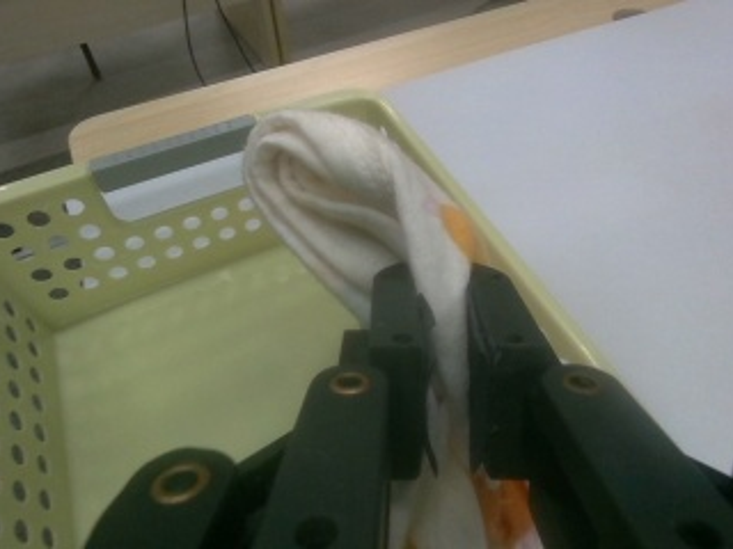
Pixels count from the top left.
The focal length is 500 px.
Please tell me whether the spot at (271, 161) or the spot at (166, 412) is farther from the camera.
the spot at (166, 412)
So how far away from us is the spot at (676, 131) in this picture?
36.4 cm
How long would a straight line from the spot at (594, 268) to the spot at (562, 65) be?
21.8 cm
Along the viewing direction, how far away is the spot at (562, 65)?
41.7 cm
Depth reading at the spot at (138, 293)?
28.3 cm
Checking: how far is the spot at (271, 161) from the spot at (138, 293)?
19.0 cm
